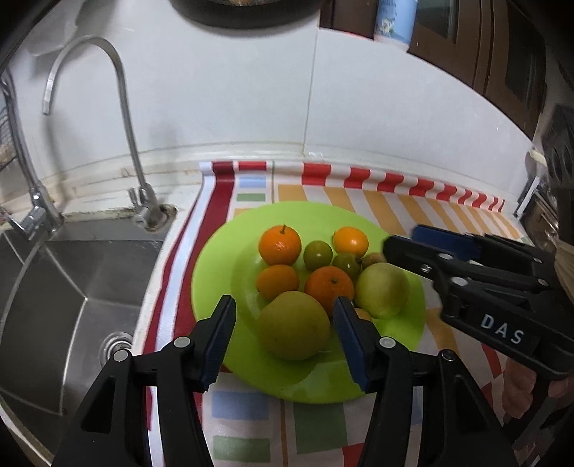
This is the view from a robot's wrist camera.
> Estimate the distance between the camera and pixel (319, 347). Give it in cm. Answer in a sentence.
The photo places pixel (319, 347) at a depth of 13.6 centimeters.
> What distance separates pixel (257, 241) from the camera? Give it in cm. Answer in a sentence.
From where the picture was taken, pixel (257, 241) is about 22.9 centimeters away.
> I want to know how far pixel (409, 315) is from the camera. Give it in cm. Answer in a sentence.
By my estimate, pixel (409, 315) is 17.2 centimeters from the camera.
